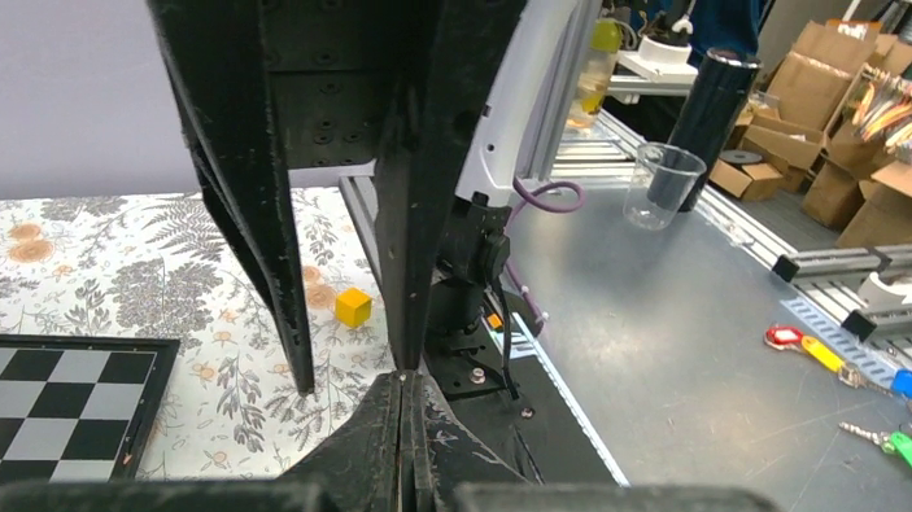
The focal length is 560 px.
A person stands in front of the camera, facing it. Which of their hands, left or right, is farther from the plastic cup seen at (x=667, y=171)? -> right
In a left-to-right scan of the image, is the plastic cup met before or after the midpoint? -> after
